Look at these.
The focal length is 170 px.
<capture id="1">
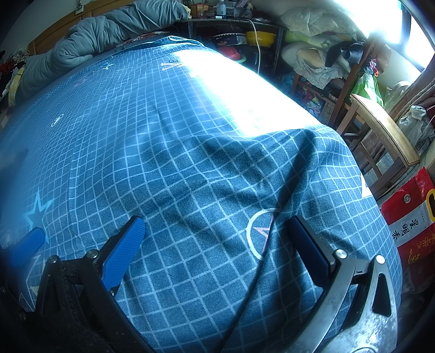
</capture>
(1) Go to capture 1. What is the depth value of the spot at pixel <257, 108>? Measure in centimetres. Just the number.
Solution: 22.2
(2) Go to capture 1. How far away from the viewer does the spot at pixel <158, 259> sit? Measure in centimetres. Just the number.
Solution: 11.5
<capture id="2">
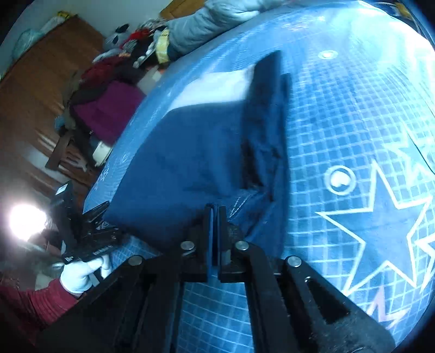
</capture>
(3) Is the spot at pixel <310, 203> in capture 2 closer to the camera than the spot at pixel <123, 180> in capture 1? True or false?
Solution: True
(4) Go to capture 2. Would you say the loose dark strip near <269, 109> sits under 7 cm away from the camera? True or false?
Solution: False
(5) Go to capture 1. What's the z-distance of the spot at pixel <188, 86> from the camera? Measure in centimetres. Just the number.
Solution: 26.1
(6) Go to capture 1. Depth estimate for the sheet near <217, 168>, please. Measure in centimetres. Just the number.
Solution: 16.2
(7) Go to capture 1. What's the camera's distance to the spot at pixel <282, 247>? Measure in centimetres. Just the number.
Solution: 11.3
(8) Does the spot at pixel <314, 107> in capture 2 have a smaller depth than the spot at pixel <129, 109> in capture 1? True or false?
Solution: True
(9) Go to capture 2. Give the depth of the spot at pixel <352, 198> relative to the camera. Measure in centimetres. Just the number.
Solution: 8.9
